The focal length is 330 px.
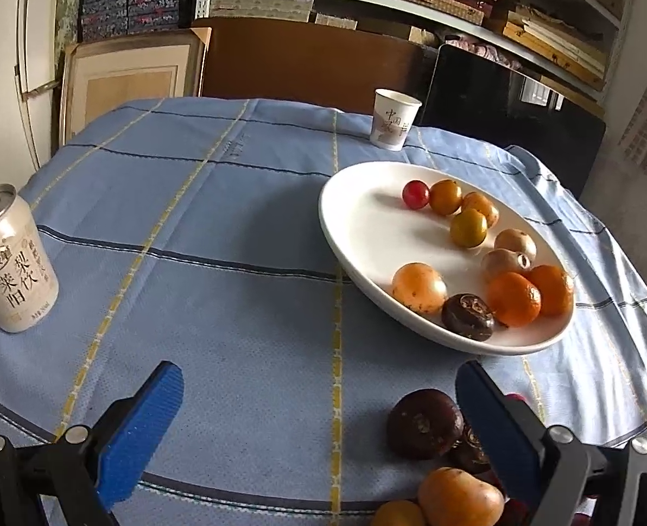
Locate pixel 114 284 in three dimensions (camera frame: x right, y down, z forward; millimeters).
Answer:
(-156, 15, 214)

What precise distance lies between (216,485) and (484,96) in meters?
1.41

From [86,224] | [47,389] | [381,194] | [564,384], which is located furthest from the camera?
[381,194]

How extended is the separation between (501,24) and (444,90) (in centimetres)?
42.9

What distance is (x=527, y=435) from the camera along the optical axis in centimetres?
6.4

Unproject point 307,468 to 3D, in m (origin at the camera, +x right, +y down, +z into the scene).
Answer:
(-0.008, 0.108, 0.152)

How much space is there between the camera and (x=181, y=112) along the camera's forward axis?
1.591ft

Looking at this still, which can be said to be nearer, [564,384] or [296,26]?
[564,384]

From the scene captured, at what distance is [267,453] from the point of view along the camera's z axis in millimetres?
155

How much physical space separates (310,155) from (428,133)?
0.28 meters

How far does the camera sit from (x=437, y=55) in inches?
40.68

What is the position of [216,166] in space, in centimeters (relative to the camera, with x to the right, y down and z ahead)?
(-12.3, -11.2, 36.2)

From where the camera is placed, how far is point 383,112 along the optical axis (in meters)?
0.46

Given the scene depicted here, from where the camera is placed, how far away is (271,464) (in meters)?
0.15

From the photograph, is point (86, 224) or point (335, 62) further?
point (335, 62)

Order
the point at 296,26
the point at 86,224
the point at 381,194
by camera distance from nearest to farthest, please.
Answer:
the point at 86,224 → the point at 381,194 → the point at 296,26

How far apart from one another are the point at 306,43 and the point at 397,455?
1294 millimetres

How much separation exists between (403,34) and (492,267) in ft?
4.11

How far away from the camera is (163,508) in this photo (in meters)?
0.12

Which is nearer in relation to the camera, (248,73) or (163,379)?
(163,379)

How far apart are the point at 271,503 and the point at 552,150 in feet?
5.41

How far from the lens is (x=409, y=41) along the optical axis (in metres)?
1.07

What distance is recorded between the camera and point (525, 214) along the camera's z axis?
433 mm
